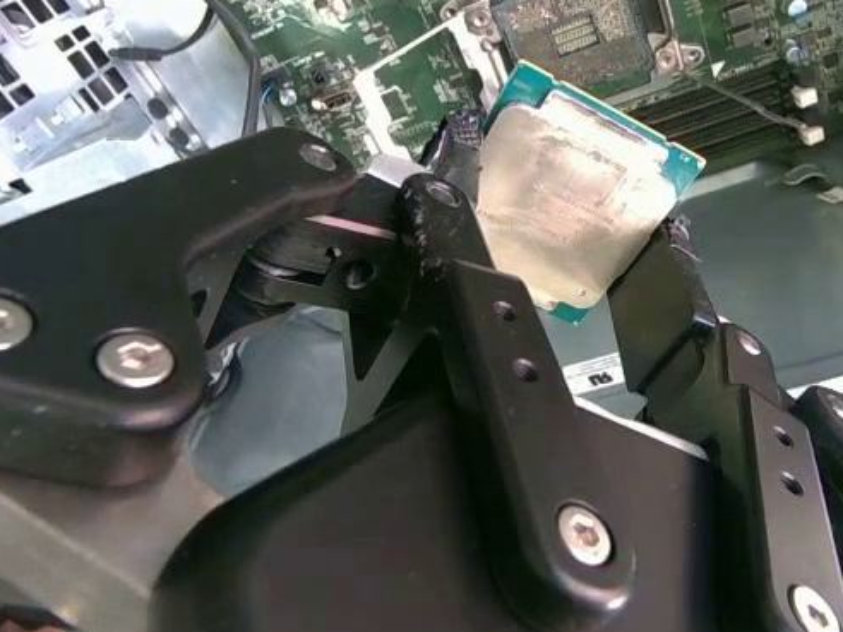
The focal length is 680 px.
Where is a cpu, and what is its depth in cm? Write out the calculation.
Pixel: (578, 202)
Endpoints: (480, 153), (643, 244)
Size in pixels = √((643 − 480)² + (244 − 153)²) = 187 px
True size ≈ 3.9 cm
Distance from the camera = focal length × true size ÷ size in pixels = 680 × 3.9 ÷ 187 = 14.2 cm
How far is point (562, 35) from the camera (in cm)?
29.7
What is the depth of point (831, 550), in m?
0.077
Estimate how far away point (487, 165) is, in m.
0.138
